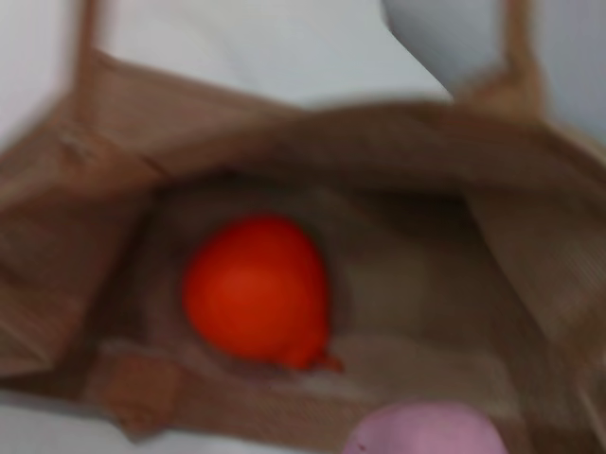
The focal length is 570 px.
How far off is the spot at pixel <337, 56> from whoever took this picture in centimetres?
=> From the viewpoint of this photo, the spot at pixel <337, 56> is 49.6cm away.
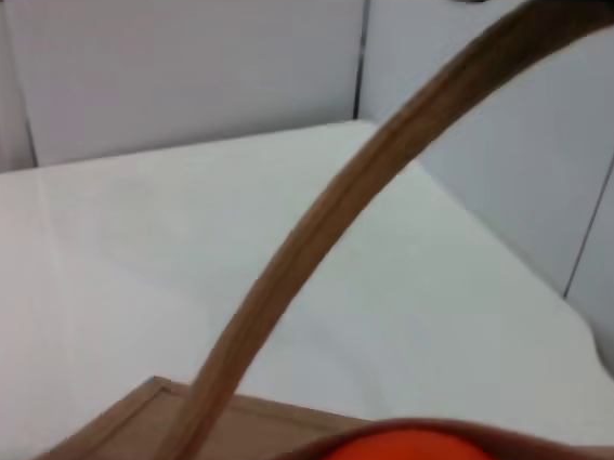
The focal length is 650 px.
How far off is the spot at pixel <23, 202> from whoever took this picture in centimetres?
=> From the viewpoint of this photo, the spot at pixel <23, 202> is 64.9cm away.
